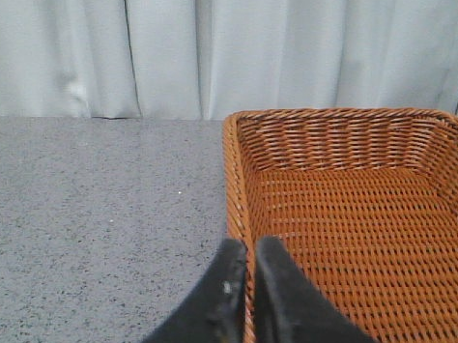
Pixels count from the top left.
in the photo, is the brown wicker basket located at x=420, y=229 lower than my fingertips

no

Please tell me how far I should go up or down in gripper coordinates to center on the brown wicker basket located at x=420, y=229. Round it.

down 12 cm

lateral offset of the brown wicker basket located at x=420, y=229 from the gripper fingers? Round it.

right 15 cm

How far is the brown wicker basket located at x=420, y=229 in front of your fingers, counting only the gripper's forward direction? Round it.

25 cm

